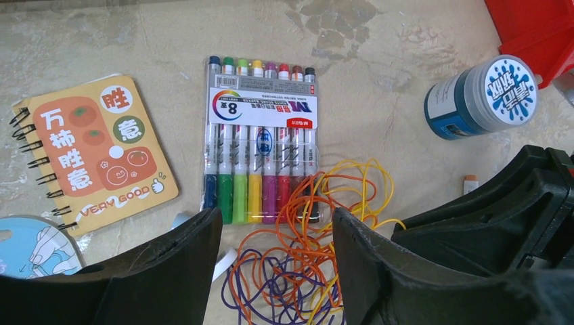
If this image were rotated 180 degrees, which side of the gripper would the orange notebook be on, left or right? right
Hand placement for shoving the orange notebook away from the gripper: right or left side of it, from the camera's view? right
